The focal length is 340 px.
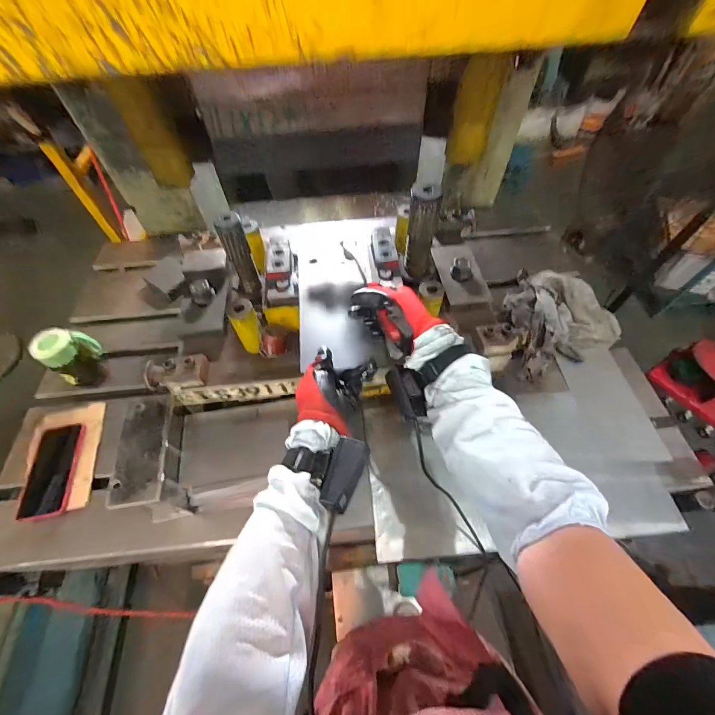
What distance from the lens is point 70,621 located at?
107.0 centimetres

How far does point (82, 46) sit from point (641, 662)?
38.8cm

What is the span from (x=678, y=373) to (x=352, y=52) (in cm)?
129.9

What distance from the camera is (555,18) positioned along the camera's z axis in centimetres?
12.2

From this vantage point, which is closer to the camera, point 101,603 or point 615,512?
point 615,512

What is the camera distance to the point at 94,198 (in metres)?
1.024

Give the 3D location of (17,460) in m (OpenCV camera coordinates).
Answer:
(-0.636, 0.192, 0.636)

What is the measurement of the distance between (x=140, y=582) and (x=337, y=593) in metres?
0.787

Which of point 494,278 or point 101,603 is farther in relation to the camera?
point 101,603

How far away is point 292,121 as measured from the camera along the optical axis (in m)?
0.341

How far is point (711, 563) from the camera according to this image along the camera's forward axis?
1.210 meters

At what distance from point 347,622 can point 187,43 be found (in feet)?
4.771

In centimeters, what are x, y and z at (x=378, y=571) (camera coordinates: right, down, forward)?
(7.7, 76.7, 121.9)

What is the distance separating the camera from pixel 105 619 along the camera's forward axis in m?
1.193

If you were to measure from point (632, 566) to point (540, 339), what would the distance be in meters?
0.557

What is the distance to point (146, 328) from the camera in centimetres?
74.2

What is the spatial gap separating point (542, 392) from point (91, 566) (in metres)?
0.957

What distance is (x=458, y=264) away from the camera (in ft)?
2.074

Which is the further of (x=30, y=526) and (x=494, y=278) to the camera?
(x=494, y=278)

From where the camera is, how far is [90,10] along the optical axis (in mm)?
109

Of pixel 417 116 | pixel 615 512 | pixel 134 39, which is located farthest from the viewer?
pixel 615 512

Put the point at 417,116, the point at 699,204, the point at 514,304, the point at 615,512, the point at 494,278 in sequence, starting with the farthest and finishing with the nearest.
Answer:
the point at 699,204
the point at 494,278
the point at 514,304
the point at 615,512
the point at 417,116

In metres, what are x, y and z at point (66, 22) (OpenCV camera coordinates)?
(-0.095, -0.109, 0.111)
